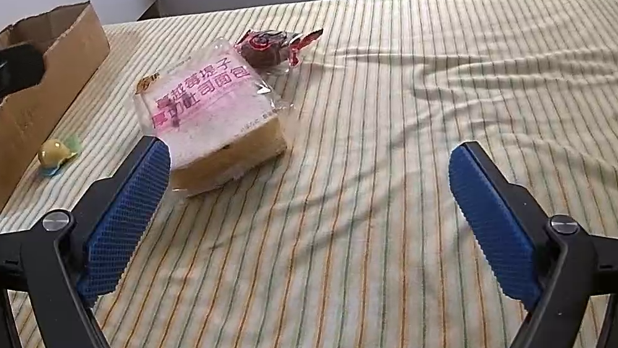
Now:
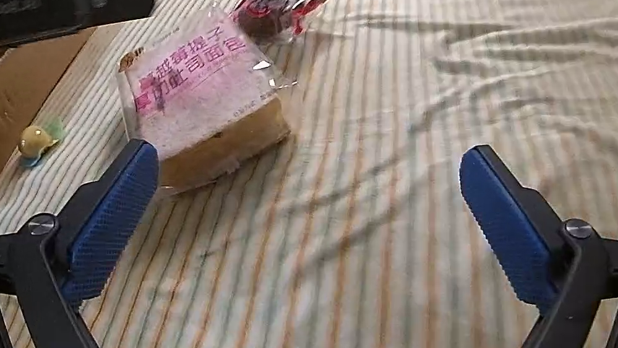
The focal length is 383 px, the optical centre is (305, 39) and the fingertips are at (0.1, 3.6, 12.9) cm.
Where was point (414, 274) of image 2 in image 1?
[390, 260]
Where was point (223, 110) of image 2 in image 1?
[230, 127]
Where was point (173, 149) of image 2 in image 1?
[186, 159]
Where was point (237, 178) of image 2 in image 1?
[241, 184]
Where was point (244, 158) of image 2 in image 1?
[247, 167]
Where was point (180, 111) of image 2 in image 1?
[193, 128]
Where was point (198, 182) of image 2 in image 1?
[207, 187]
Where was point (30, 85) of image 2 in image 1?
[47, 102]
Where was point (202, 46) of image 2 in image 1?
[212, 74]
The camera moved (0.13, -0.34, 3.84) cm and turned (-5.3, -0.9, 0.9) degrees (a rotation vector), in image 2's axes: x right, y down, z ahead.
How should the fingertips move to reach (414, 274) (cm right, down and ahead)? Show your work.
Same point in image 1: (390, 260)
Lens distortion: large, but it mostly cancels out here
With the camera's turn undone = (390, 260) rotated by (5.3, 0.9, -0.9) degrees = (395, 214)
Disparity in y = 214 - 274 = -60 px
Pixels from centre = 214 - 39 = 175 px
Depth = (focal length · move down - pixels from centre · move ahead) / disparity = (383 · (-0.34) - 175 · 3.84) / (-60) = (-130.22 - 672) / (-60) = -802.22 / (-60) = 13.4 cm
Right of the camera ≈ 4.6 cm
Down from the camera ≈ 9.9 cm
From the fingertips = (right, down, depth) - fingertips = (4.6, 9.9, 13.4) - (0.1, 3.6, 12.9) = (4.5, 6.3, 0.5) cm
Is that point where the fingertips would close? no
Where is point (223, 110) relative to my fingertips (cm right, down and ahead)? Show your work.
Same point in image 1: (230, 127)
Lens distortion: too large to triangulate
Depth by eye ≈ 18.0 cm
Right of the camera ≈ -4.0 cm
Down from the camera ≈ 3.4 cm
From the fingertips = (right, down, depth) - fingertips = (-4.0, 3.4, 18.0) - (0.1, 3.6, 12.9) = (-4.1, -0.2, 5.1) cm
Is that point where the fingertips would close? no
